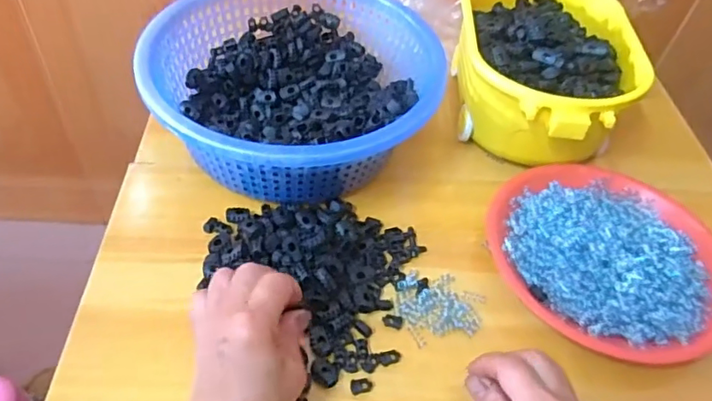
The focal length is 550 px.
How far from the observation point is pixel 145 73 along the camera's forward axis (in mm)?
459

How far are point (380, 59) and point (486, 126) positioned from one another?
0.456 ft

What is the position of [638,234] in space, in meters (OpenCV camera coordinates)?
(0.238, 0.028, 0.491)

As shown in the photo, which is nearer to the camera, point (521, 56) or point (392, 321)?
point (392, 321)

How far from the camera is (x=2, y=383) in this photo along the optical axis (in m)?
0.60

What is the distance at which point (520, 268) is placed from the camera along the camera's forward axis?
475 millimetres

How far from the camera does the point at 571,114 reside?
49.0 cm

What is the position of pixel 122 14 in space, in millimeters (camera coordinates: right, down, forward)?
(-326, -259, 737)

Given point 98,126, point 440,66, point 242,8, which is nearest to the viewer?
point 440,66

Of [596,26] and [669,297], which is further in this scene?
[596,26]

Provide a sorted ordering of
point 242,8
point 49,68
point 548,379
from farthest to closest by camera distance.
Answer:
point 49,68, point 242,8, point 548,379

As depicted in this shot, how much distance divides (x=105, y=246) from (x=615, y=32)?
0.55 metres

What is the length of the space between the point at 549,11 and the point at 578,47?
0.266 ft

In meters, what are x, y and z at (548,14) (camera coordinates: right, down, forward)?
(0.206, -0.201, 0.610)

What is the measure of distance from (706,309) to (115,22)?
754mm

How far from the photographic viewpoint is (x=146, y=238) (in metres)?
0.48

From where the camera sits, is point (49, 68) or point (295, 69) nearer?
point (295, 69)

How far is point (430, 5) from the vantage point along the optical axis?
2.224 feet

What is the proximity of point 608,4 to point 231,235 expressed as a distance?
1.563 feet

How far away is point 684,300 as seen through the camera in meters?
0.45

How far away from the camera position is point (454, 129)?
61.7 cm

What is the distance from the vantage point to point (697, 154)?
2.018 ft
